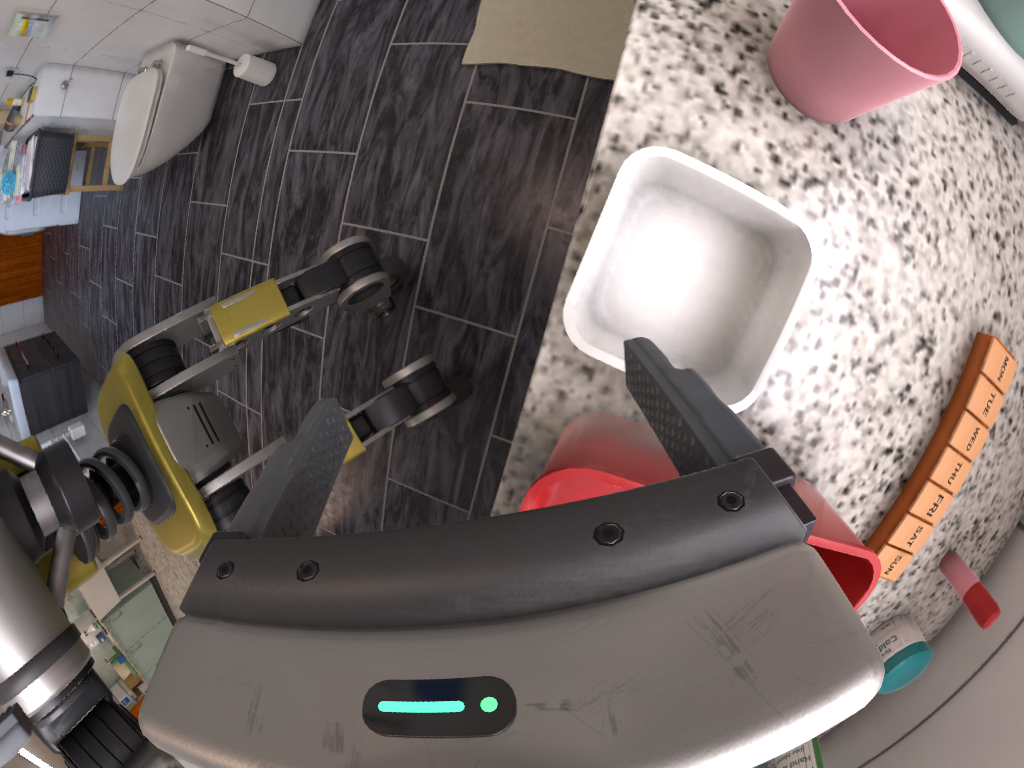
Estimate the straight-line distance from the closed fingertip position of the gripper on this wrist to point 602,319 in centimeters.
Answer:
10.4

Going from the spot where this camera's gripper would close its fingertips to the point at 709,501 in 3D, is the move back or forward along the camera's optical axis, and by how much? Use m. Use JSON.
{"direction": "back", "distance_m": 0.094}

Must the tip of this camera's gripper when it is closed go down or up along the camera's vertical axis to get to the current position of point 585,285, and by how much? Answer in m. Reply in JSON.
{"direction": "up", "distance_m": 0.049}

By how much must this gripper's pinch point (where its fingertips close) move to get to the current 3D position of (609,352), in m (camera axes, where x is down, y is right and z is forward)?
(-0.017, 0.057, 0.033)

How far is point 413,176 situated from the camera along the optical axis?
39.96 inches

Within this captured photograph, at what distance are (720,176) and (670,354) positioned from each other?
0.340 ft

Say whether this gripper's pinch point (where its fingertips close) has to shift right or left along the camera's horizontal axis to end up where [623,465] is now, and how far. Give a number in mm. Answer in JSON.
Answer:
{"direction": "right", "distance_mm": 61}

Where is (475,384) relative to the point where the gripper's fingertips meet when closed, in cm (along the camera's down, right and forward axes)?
(-0.1, -9.1, 99.3)

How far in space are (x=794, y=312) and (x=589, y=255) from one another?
101mm

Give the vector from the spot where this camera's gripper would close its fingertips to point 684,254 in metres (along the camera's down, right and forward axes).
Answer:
(-0.074, 0.107, 0.052)

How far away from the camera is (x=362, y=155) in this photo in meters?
1.030

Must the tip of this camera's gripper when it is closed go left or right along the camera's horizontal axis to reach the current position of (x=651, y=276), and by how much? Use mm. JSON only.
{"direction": "right", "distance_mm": 90}

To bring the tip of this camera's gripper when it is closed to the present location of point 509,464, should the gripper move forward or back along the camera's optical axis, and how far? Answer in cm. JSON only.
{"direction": "forward", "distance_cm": 11.9}

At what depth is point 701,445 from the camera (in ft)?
0.292

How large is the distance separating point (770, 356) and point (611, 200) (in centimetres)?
10.3

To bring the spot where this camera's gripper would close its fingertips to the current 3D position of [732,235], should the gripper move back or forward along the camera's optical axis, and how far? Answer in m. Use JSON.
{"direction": "forward", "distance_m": 0.041}

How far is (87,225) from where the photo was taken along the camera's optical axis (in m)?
1.579

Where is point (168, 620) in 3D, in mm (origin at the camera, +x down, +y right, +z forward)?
(2572, -3735, 2773)

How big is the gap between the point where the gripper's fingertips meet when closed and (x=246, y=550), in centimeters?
10.2

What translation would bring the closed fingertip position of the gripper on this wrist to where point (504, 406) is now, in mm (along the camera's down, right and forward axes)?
(60, -9, 990)
